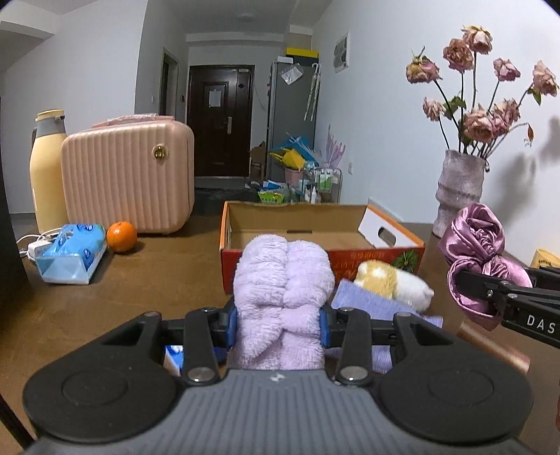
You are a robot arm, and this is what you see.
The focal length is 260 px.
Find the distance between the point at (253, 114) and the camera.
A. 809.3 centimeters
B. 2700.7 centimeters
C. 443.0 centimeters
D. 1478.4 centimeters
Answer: C.
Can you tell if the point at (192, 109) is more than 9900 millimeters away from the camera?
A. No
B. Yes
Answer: A.
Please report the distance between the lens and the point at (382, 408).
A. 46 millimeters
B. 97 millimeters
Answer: A.
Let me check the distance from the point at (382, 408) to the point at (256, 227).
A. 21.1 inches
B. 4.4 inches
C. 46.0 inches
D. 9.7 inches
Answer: A.
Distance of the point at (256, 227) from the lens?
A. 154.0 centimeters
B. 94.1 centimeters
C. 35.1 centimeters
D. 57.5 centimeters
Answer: D.
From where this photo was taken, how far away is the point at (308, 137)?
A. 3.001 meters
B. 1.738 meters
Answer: A.
